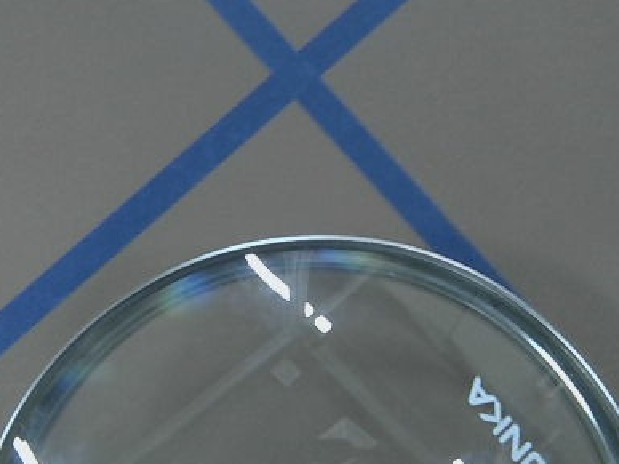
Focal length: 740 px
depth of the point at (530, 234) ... 0.224 m
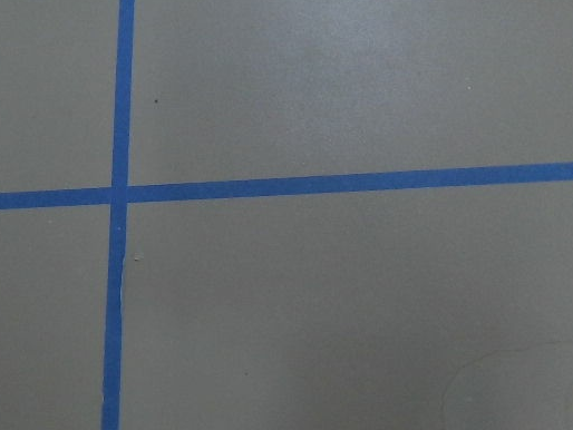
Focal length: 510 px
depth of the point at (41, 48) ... 0.320 m
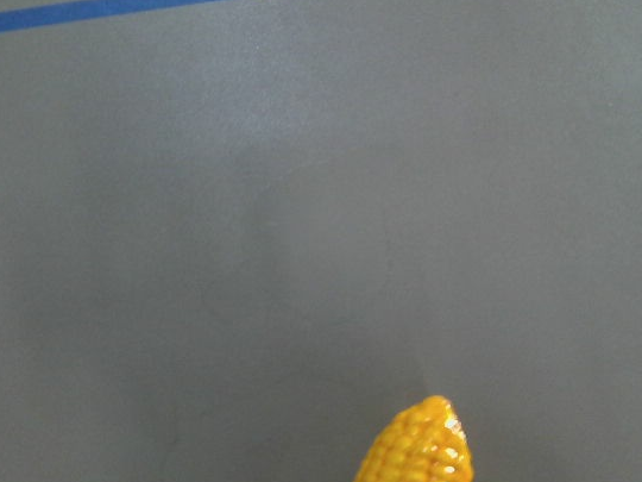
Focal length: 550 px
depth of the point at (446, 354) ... 0.227 m
